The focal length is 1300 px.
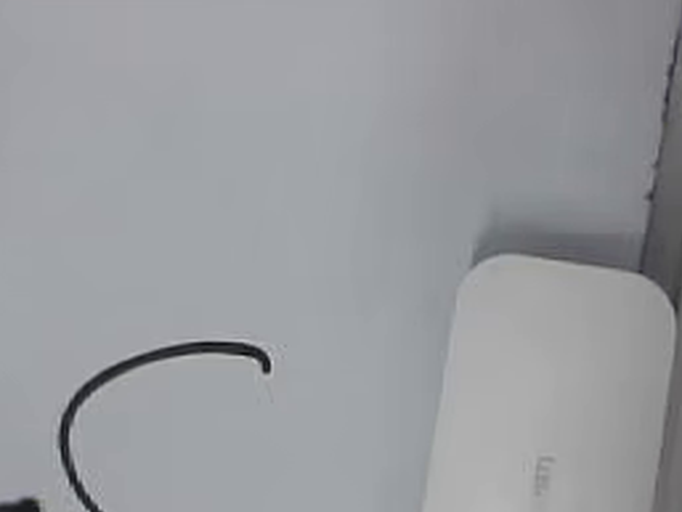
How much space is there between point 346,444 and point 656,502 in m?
0.10

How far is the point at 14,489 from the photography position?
401mm

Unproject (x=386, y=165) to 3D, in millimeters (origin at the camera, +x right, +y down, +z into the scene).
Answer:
(14, -28, 400)

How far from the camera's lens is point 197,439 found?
396mm

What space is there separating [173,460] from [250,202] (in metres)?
0.08

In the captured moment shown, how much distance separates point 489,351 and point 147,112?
0.13 m

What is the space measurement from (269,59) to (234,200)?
4.5cm

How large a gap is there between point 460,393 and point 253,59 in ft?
0.40

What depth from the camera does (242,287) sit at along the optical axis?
0.40 m

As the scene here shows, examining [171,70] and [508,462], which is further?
[171,70]

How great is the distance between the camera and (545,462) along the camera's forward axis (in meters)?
0.38

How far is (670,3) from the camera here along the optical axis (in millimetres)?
395

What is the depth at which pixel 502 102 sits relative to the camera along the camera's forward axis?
39.8 centimetres

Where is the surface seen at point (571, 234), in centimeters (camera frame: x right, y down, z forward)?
(6.9, -0.6, 39.0)

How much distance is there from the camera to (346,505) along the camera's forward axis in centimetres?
38.7

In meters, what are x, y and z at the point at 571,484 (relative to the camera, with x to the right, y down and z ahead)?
(0.068, 0.067, 0.378)

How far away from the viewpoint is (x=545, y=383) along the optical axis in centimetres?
38.4

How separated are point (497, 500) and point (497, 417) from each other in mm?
24

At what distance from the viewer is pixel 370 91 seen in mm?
403
